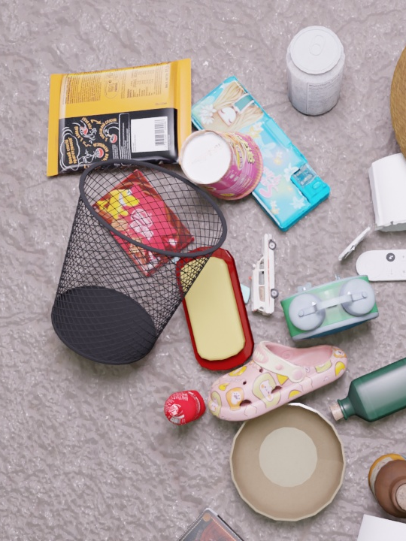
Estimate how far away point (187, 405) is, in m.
0.88
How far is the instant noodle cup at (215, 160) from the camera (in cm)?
92.7
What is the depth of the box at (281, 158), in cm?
99.4
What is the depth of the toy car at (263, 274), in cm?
96.9
